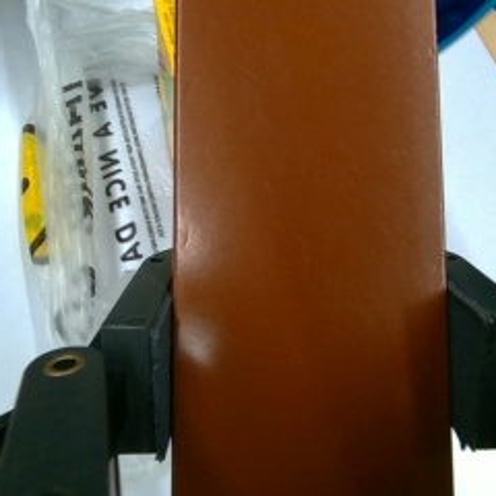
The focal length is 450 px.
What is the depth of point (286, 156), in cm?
7.9
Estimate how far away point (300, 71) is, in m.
0.080
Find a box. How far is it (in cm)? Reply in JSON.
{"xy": [308, 156], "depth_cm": 7.9}
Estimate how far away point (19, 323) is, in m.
0.271
